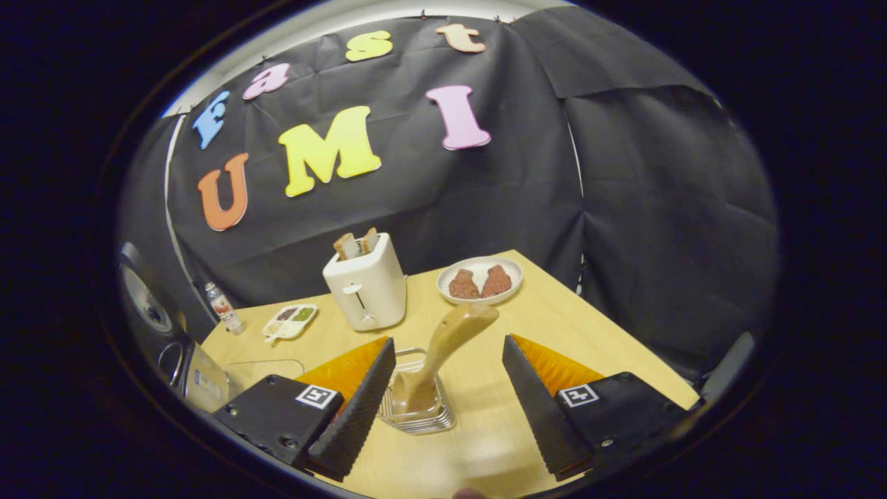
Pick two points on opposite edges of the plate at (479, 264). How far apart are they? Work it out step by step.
Real size ≈ 19.8 cm
Edges: (437, 280), (521, 280)
Apparent size = 521 - 437 = 84 px
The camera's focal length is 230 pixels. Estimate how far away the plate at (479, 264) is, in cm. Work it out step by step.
Depth = focal length · real size / apparent size = 230 · 19.8 / 84 = 54.2 cm
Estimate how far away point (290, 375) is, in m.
0.288
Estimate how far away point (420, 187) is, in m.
0.691
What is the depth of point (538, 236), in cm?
79.0
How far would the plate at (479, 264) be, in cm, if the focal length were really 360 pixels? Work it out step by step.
Depth = focal length · real size / apparent size = 360 · 19.8 / 84 = 84.9 cm
